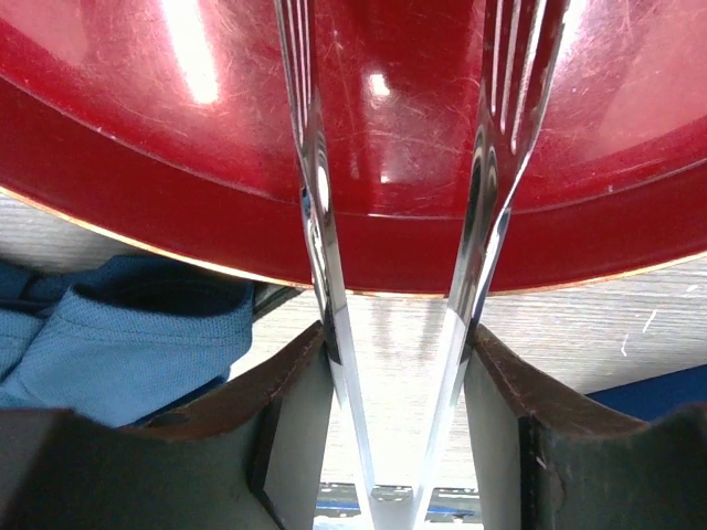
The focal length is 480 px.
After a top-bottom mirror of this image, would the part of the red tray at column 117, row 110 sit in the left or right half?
left
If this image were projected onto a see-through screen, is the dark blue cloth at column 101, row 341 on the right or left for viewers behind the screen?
right
